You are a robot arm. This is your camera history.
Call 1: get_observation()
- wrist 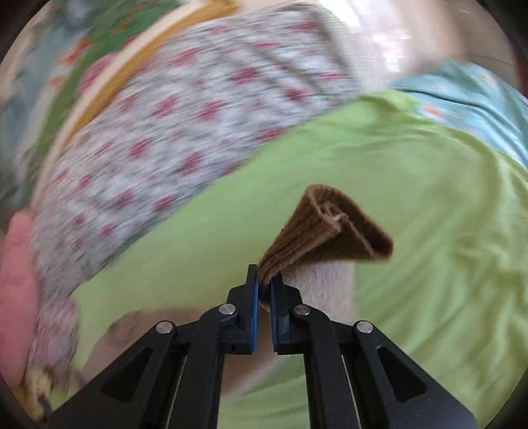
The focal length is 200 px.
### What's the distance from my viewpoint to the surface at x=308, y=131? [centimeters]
about 36.2 centimeters

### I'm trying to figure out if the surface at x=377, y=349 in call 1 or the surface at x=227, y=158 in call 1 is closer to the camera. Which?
the surface at x=377, y=349 in call 1

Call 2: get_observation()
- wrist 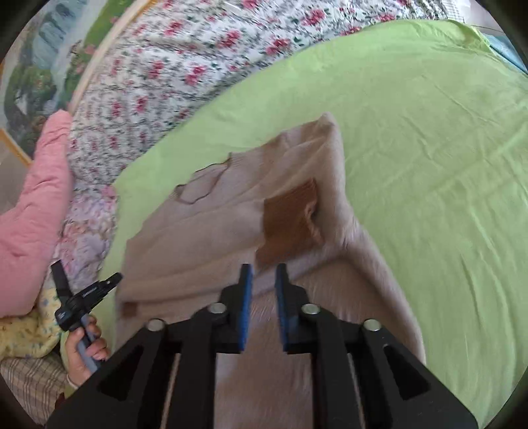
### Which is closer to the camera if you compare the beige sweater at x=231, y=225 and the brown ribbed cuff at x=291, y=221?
the brown ribbed cuff

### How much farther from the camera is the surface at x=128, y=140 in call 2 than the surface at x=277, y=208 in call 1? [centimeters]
12.7 centimeters

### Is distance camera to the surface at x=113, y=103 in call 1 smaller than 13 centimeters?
no

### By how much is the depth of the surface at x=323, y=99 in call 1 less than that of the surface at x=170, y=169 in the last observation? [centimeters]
9.8 centimeters

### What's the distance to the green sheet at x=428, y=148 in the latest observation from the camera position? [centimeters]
about 14.2 centimeters

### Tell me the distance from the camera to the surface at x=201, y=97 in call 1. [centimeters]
about 34.0 centimeters

